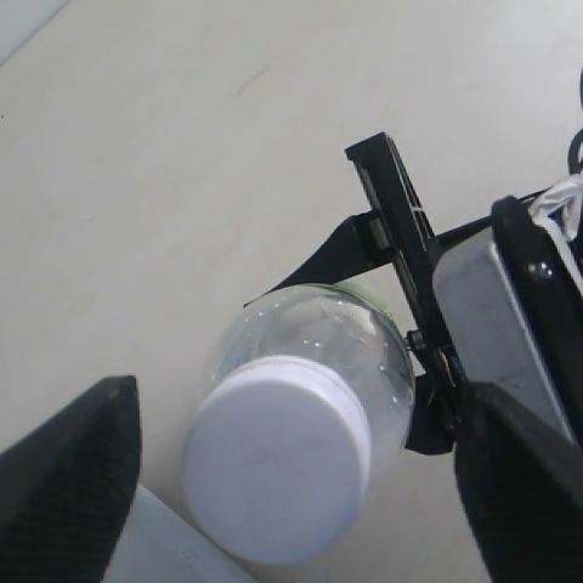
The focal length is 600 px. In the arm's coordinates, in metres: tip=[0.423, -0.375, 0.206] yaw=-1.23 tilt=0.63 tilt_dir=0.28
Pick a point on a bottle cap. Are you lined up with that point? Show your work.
Bottle cap: pixel (271, 459)
Going straight down, the gripper lands at: (306, 423)
Gap right in the image ≈ -0.007 m
Gap up in the image ≈ -0.007 m
Image right, in the arm's axes = (cos(yaw), sin(yaw)) = (cos(-1.23), sin(-1.23)) = (0.334, -0.942)
Image up, in the arm's axes = (-sin(yaw), cos(yaw)) = (0.942, 0.334)
Move = gap right · image right + gap up · image up = -0.007 · (0.334, -0.942) + (-0.007) · (0.942, 0.334) = (-0.009, 0.004) m
Goal = tip + move = (0.423, -0.375) + (-0.009, 0.004) = (0.414, -0.371) m
Distance to move = √((-0.009)² + 0.004²) = 0.010 m
Lined up (within 0.02 m)? 0.010 < 0.02, so yes
